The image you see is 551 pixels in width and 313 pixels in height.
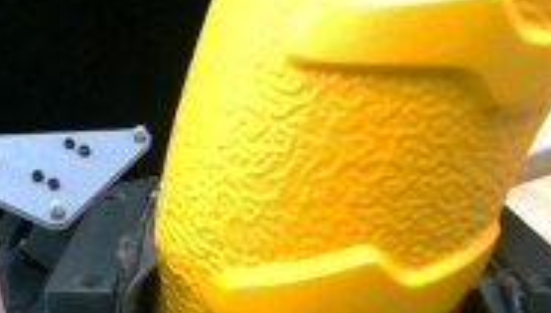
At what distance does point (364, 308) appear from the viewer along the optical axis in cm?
6.6

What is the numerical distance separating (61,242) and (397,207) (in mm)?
222

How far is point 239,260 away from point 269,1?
2.6cm

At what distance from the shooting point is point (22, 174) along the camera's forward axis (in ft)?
0.830

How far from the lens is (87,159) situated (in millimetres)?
272

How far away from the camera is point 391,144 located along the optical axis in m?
0.062

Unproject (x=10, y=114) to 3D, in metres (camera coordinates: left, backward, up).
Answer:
(0.442, -1.060, 0.069)

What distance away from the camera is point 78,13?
104.9cm

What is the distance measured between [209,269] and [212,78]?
20 millimetres

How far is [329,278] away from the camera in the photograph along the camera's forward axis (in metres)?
0.064

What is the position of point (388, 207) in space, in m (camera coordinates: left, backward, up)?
(-0.011, -0.064, -0.005)

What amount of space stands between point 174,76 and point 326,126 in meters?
1.115

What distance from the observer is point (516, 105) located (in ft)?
0.205

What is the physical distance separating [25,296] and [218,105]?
233mm

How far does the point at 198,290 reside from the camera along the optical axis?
0.230ft

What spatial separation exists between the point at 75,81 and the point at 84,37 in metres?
0.077

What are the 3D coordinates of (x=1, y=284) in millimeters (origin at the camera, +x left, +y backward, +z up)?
(117, -266, -55)

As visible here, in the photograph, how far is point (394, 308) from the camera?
6.7 cm
